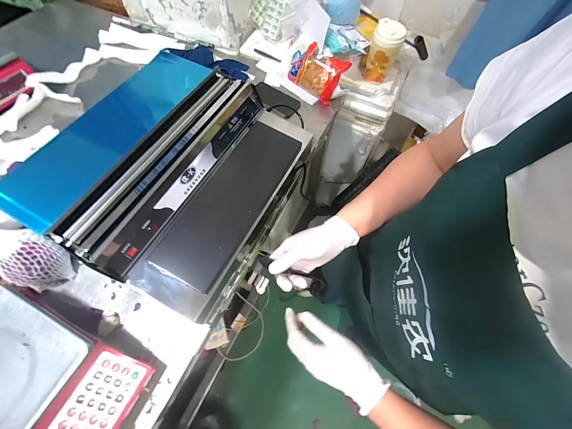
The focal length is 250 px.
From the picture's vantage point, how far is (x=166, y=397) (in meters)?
0.456

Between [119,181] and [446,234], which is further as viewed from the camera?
[119,181]

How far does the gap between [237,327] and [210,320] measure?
22.55 inches

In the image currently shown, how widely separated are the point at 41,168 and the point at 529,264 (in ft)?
2.476

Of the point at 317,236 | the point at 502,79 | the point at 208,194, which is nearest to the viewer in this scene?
the point at 502,79

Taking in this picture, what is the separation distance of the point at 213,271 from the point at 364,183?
27.81 inches

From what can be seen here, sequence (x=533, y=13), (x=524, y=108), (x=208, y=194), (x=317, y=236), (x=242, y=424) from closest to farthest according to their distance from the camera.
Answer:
(x=524, y=108) < (x=317, y=236) < (x=208, y=194) < (x=533, y=13) < (x=242, y=424)

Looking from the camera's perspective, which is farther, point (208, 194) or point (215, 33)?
point (215, 33)

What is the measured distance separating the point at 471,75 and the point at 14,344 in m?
1.349

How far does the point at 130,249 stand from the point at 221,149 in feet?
0.896

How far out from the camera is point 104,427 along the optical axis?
1.315ft

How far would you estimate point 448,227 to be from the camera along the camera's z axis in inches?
9.95

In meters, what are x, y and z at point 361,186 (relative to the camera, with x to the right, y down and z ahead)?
(0.309, -0.113, 1.026)

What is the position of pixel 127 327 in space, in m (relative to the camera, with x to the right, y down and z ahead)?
(-0.315, 0.224, 0.501)

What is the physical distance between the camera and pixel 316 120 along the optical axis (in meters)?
0.750

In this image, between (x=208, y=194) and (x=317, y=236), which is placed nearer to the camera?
(x=317, y=236)

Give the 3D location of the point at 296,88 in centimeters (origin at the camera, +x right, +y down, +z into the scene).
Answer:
(3.2, -39.6, 79.3)

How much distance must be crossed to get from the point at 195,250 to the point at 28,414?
34.0 cm

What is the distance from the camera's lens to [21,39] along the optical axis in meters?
0.989

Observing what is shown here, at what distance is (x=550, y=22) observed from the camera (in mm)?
743

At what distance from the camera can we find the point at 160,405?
17.85 inches

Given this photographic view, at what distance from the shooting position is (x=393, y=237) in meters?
0.367

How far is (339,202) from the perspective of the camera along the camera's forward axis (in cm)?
99.8
